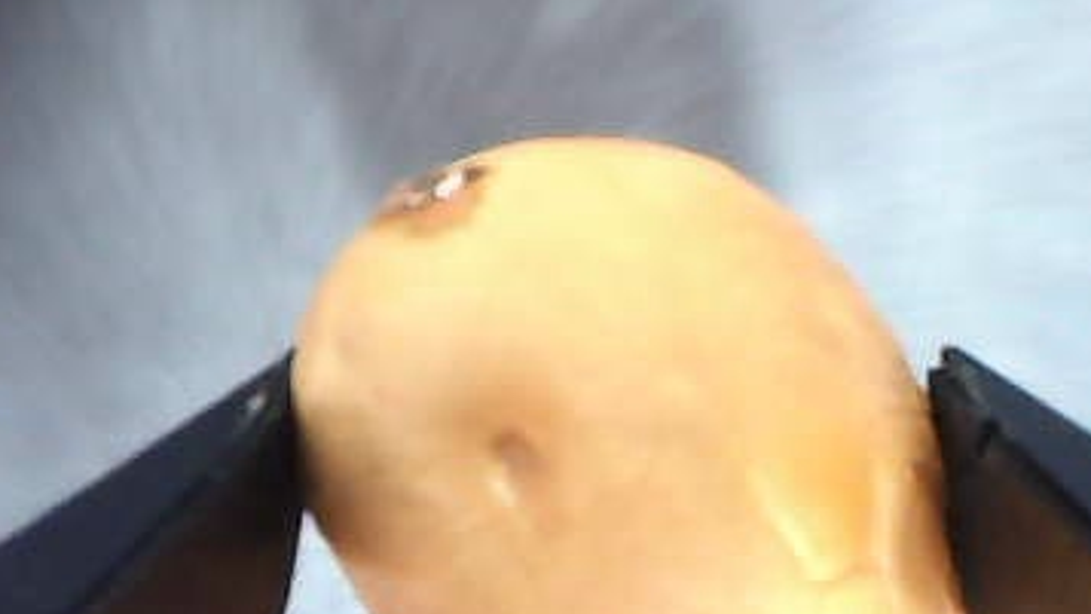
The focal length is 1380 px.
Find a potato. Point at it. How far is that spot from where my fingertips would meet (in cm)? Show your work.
Where the fingertips would meet: at (621, 398), depth ≈ 13.3 cm
Potato: at (621, 450), depth ≈ 11.2 cm
Ahead = object depth - fingertip depth = 11.2 - 13.3 = -2.1 cm
Right of the fingertips ≈ 0.0 cm
Down from the fingertips ≈ 0.0 cm
Total distance = √(ahead² + right² + down²) = √((-2.1)² + 0.0² + 0.0²) = 2.1 cm
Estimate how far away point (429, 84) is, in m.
0.215
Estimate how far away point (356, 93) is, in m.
0.213
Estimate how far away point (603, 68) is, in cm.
22.2
